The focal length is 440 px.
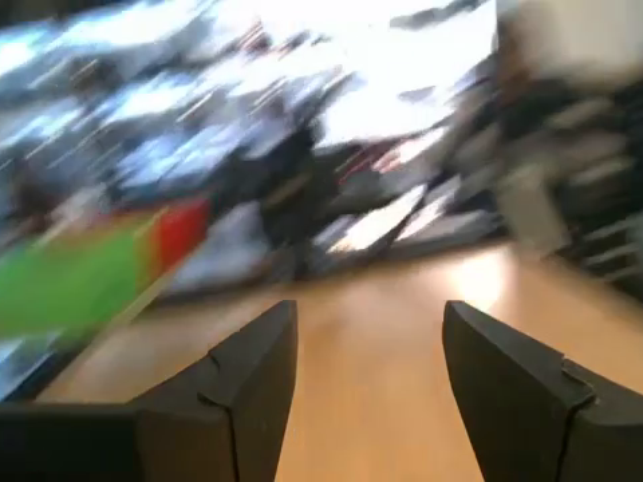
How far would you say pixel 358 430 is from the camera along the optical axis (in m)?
0.361

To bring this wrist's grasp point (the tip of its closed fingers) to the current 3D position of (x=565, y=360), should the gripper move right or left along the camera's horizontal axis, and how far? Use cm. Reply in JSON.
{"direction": "right", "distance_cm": 3.0}

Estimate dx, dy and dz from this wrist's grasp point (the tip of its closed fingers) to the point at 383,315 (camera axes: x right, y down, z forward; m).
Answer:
(0.067, 0.074, 0.439)

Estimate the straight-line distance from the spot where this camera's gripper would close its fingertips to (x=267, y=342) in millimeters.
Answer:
37

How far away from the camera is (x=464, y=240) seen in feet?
2.452

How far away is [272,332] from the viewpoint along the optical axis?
0.084 metres

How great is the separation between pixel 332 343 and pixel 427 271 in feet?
0.716

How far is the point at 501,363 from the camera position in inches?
2.97

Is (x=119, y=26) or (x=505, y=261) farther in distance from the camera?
(x=119, y=26)

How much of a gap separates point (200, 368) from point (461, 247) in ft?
2.272

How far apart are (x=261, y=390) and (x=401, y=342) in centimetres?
42.6

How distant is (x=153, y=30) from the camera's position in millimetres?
960

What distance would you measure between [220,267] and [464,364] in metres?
0.785

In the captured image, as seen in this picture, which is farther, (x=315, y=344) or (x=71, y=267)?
(x=315, y=344)

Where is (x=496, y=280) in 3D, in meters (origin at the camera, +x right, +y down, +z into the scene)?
(0.234, 0.053, 0.574)

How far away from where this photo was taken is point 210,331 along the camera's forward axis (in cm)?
60.5

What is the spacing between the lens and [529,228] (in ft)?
2.387

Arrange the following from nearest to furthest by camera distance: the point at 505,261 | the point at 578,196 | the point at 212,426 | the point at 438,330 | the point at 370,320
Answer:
the point at 212,426, the point at 438,330, the point at 370,320, the point at 505,261, the point at 578,196

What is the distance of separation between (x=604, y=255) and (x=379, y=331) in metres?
0.334

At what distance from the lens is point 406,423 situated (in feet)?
1.168

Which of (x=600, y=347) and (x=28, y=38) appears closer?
(x=600, y=347)

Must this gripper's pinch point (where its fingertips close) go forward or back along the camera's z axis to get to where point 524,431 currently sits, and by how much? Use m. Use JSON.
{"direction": "back", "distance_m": 0.041}

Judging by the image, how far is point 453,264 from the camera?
65.4 centimetres

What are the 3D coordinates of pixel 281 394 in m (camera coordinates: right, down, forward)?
(-0.008, 0.031, 0.086)

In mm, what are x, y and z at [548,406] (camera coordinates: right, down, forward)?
(33, 24, 62)

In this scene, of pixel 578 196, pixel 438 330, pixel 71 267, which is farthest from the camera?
pixel 578 196

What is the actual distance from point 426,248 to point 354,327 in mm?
274
